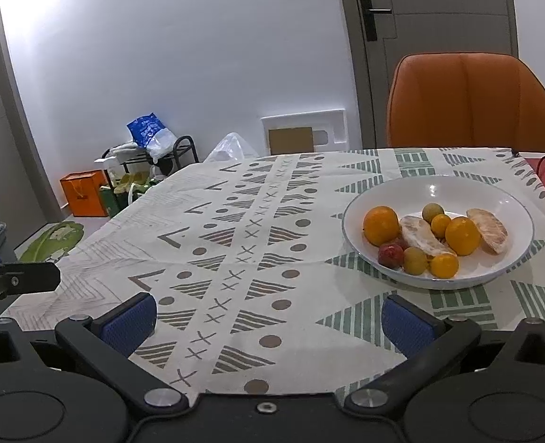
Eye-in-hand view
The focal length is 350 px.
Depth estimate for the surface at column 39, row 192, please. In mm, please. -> I'd estimate 2465mm.
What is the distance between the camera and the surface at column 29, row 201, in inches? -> It's about 95.5in away.
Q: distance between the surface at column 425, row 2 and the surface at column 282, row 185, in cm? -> Somewhere around 146.8cm.
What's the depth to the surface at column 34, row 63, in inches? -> 83.9in or so.
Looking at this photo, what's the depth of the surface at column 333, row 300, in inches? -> 12.6in, roughly.
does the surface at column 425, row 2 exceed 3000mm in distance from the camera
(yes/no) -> no
